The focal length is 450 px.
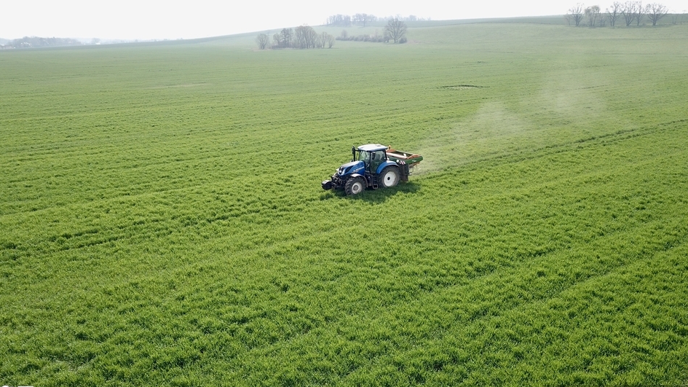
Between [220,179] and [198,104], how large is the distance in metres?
26.5

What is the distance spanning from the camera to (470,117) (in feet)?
118

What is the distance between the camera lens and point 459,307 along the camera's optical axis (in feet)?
37.5

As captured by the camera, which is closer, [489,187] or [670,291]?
[670,291]

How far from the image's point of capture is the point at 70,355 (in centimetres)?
1008

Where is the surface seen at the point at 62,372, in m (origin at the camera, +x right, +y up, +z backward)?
(-6.03, -3.83, -9.50)

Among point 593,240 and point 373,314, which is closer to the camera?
point 373,314

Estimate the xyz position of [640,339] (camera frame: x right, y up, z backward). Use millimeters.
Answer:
(6686, -3289, -10239)

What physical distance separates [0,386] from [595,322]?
13.3 metres

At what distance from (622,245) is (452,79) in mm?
50519

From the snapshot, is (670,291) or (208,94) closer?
(670,291)

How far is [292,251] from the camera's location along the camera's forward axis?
14.7 meters

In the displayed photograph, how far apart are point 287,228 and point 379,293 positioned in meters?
5.42

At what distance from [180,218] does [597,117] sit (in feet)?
99.8

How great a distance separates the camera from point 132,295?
40.3ft

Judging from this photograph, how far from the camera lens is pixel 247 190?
20.4 meters

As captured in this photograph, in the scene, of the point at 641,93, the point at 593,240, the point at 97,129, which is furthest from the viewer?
the point at 641,93

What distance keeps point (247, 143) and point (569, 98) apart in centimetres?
3100

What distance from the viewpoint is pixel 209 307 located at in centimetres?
1170

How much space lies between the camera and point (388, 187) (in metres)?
20.1

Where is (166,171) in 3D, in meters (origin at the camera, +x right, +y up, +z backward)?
(-9.31, 1.14, -23.41)

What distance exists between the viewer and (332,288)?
12407 mm

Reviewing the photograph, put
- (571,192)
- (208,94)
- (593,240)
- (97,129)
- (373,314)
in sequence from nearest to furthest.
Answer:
(373,314)
(593,240)
(571,192)
(97,129)
(208,94)
